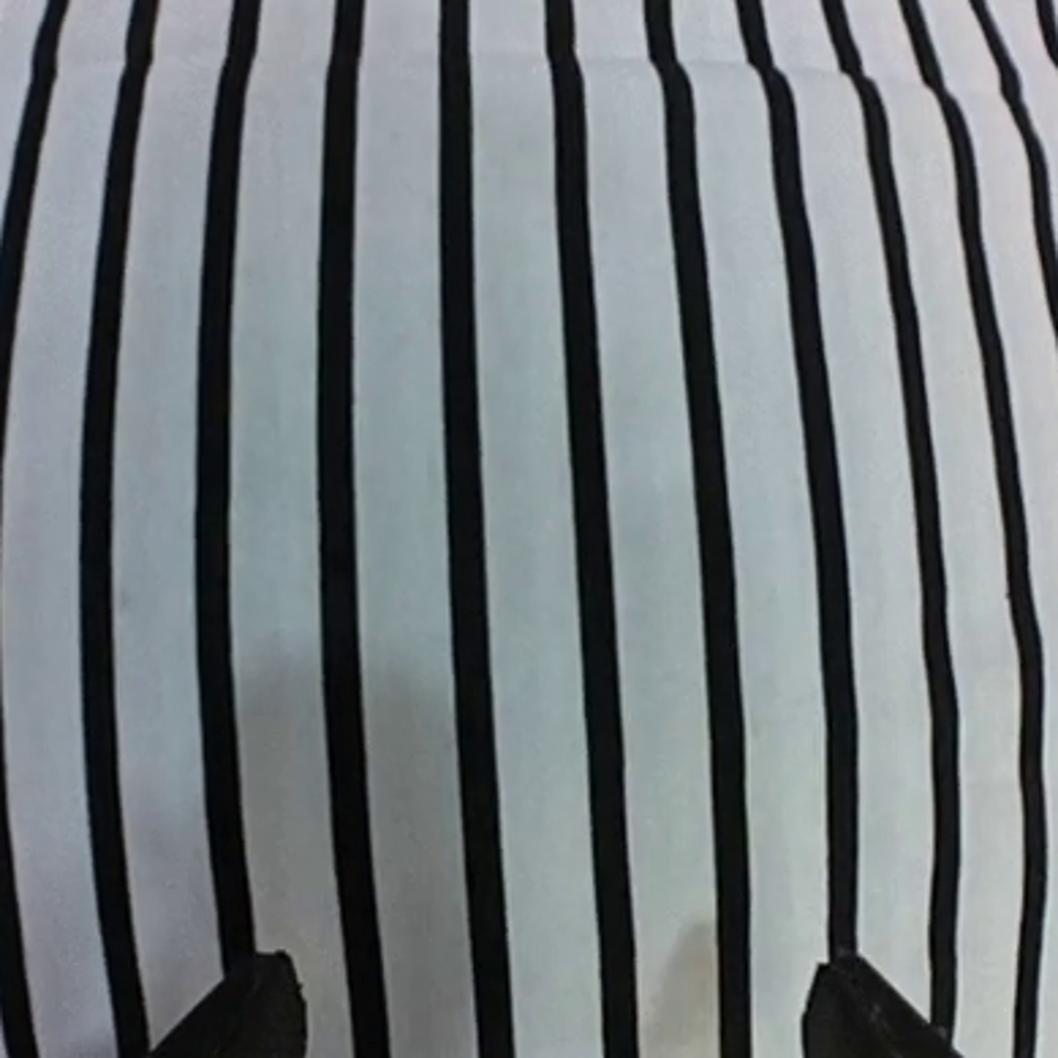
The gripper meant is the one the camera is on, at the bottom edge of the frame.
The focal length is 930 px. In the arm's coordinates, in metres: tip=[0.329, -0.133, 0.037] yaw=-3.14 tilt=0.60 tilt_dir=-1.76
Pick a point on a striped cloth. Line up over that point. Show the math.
Striped cloth: pixel (591, 461)
Where the gripper would land: (521, 925)
Error right in the image: about 0.010 m
Error up in the image: about 0.069 m
Image right, in the arm's axes = (cos(yaw), sin(yaw)) = (cos(-3.14), sin(-3.14)) = (-1.000, -0.002)
Image up, in the arm's axes = (-sin(yaw), cos(yaw)) = (0.002, -1.000)
Move = error right * image right + error up * image up = 0.010 * (-1.000, -0.002) + 0.069 * (0.002, -1.000) = (-0.010, -0.069) m
New position = tip + move = (0.329, -0.133) + (-0.010, -0.069) = (0.319, -0.202) m
Distance to move = sqrt((-0.010)^2 + (-0.069)^2) = 0.070 m
Lined up already (within 0.02 m)? 0.070 >= 0.02, so no
